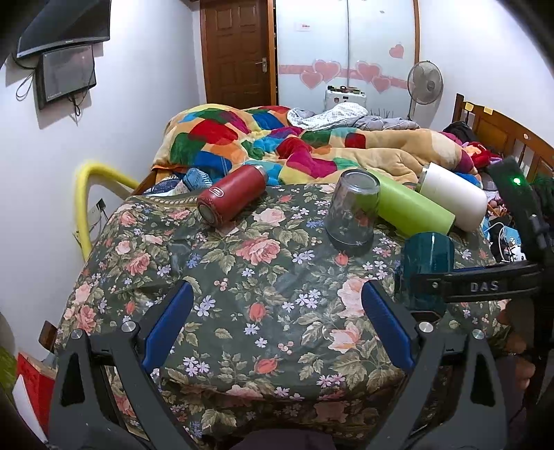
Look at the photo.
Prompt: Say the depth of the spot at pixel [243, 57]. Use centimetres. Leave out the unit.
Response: 202.0

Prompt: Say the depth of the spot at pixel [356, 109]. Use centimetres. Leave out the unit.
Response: 92.1

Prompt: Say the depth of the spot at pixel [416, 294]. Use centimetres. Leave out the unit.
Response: 15.5

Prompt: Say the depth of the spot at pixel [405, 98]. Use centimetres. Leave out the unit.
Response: 169.5

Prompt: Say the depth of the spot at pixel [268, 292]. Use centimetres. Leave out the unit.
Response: 23.6

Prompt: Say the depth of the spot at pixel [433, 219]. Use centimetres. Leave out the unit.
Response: 23.1

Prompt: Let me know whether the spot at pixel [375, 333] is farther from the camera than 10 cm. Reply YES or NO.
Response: YES

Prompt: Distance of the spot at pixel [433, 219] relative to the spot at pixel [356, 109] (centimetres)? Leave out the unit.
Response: 91.7

